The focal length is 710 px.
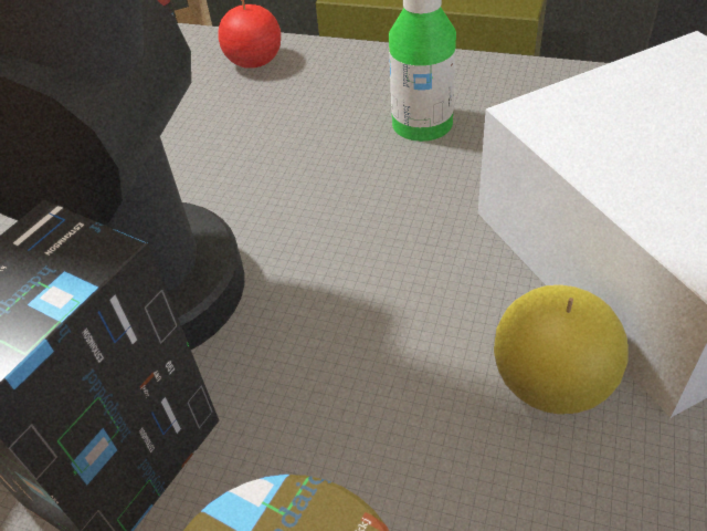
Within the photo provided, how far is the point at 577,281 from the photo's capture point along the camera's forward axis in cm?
46.4

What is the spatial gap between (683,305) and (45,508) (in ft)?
1.156

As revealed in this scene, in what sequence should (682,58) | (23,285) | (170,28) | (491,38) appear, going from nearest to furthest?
(23,285)
(170,28)
(682,58)
(491,38)

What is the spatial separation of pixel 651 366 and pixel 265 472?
239 millimetres

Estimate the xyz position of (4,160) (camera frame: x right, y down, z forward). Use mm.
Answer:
(-181, -54, 368)

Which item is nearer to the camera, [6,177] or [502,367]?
[6,177]

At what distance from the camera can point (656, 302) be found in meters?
0.397

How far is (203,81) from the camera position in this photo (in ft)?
2.367

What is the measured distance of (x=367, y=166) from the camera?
2.000 feet

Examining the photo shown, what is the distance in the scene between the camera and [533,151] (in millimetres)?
453

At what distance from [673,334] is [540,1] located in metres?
1.687

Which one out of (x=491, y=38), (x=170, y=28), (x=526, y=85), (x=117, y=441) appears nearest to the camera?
(x=117, y=441)

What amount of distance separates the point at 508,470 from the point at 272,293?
209 mm

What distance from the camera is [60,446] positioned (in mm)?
325

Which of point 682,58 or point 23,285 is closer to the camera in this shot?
point 23,285

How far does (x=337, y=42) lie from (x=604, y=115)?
36.4cm

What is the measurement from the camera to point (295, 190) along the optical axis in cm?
59.5

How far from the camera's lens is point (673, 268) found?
0.377 m

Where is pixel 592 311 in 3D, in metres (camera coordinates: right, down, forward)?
(0.135, 0.026, 0.399)

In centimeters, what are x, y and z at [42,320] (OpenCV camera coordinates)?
(-13.3, 2.3, 30.2)

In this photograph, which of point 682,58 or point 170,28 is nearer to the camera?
point 170,28

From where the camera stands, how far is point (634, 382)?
0.445 metres

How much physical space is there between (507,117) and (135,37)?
245 millimetres
